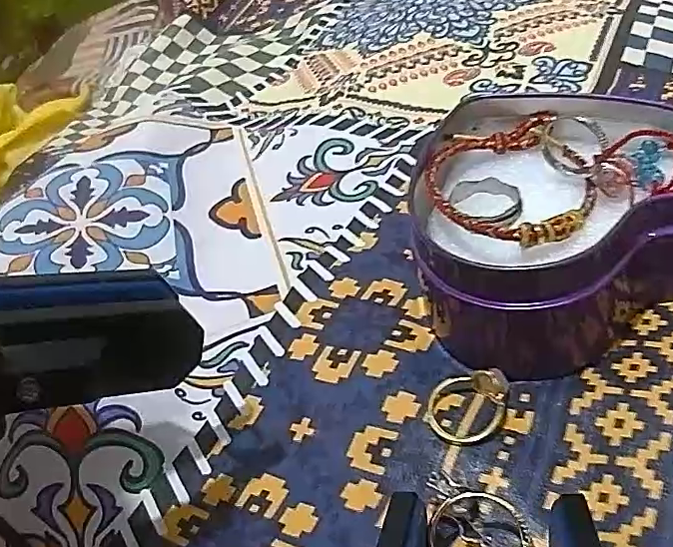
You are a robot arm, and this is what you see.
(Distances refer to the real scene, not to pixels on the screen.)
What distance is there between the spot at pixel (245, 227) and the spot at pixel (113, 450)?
My estimate is 107 mm.
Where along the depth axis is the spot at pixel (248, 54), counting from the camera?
Roughly 358 mm.
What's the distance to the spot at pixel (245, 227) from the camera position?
236 mm from the camera.
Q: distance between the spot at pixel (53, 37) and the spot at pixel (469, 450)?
Roughly 1657 mm.
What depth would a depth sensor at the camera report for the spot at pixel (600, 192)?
Roughly 166 mm from the viewpoint.
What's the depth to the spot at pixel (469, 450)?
Somewhere near 134 mm.
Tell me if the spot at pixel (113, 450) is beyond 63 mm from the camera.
Yes
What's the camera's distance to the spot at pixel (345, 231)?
It's 216 mm away.
